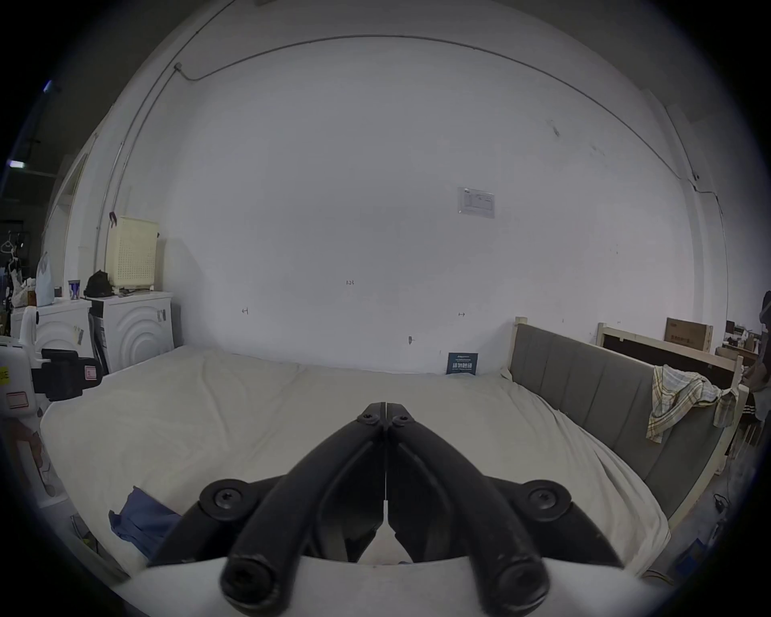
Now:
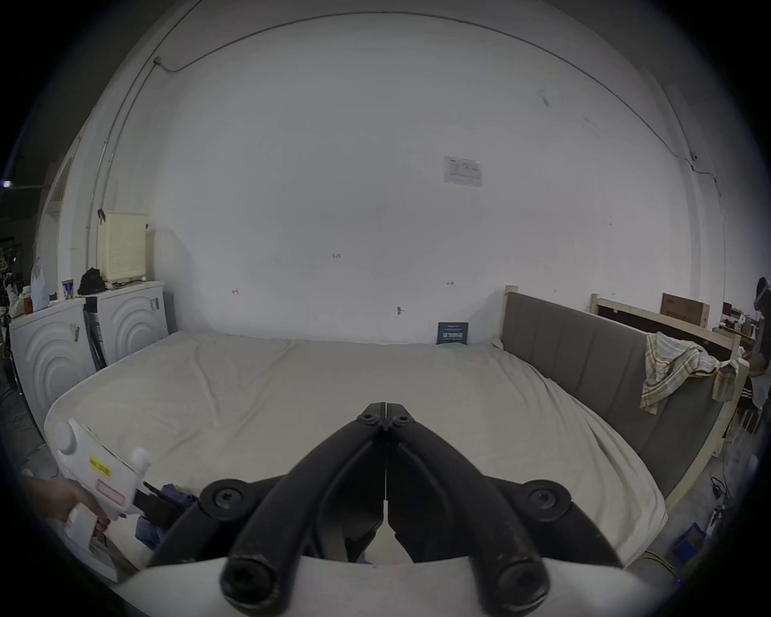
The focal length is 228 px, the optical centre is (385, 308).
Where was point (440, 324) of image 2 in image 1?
[450, 355]
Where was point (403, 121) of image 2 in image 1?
[420, 150]
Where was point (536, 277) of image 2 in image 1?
[545, 308]
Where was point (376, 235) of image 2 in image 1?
[390, 264]
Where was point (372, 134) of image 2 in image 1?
[390, 162]
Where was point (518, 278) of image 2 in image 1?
[527, 310]
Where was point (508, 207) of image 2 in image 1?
[519, 239]
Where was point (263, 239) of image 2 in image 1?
[277, 260]
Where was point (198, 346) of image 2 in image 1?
[205, 364]
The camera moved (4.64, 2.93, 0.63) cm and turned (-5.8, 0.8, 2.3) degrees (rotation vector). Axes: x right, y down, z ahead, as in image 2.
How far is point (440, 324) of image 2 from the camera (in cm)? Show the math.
In image 1: (450, 355)
Lens distortion: small
Corrected for the turn = (450, 355) rotated by (5.8, -0.8, -2.3) degrees = (447, 329)
Disparity in x = 447 − 440 = 7 px, too small to triangulate
Estimated depth ≈ 124.0 cm
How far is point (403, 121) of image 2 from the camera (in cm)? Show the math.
In image 1: (420, 150)
Lens distortion: too large to triangulate
Estimated depth ≈ 101.0 cm
